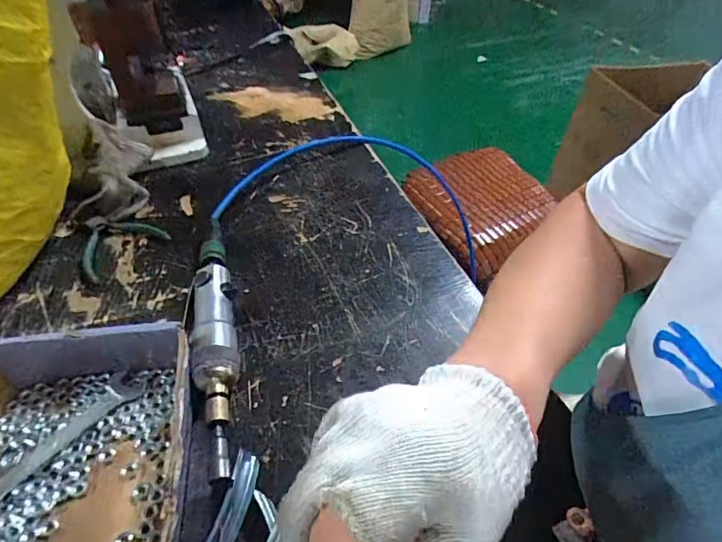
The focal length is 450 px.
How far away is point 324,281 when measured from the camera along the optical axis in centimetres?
51.3

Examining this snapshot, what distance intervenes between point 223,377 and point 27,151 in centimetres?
29.4

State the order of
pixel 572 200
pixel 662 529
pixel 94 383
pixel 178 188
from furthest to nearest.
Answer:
1. pixel 178 188
2. pixel 94 383
3. pixel 572 200
4. pixel 662 529

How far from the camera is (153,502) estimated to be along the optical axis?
355mm

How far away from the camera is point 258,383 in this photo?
42.8cm

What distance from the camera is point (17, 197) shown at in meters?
0.447

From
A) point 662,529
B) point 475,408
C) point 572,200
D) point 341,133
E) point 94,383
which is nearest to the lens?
point 475,408

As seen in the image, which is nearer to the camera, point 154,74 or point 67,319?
point 67,319

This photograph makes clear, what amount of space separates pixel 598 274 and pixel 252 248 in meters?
0.378

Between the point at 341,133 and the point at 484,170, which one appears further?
the point at 484,170

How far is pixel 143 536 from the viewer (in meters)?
0.339

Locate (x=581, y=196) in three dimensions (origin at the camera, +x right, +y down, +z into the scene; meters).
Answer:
(0.179, -0.061, 0.369)

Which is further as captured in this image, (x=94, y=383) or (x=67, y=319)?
(x=67, y=319)

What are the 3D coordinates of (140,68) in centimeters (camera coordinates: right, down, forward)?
(-32.1, -29.4, 65.9)

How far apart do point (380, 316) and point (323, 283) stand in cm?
7.7

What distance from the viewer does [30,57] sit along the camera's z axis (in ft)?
1.294

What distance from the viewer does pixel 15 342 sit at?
382 millimetres

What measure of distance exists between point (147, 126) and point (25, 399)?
405 mm

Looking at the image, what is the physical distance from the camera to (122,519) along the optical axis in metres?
0.347

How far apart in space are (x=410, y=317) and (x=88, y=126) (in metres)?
0.479

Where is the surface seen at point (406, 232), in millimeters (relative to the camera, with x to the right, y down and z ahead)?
(57, -48, 564)

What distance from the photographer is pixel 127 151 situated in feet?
2.073

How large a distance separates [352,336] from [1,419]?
319 millimetres
